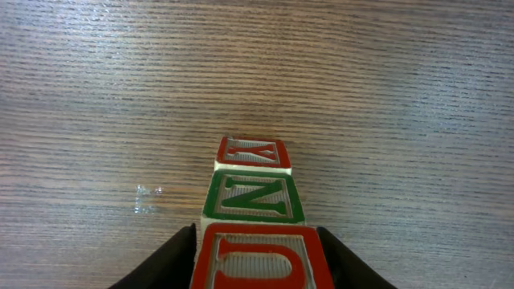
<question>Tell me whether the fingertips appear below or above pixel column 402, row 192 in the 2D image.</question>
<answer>below</answer>
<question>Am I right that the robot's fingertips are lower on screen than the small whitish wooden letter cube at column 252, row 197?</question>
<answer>yes</answer>
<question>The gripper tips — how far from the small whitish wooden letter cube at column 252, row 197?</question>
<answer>2.1 centimeters</answer>
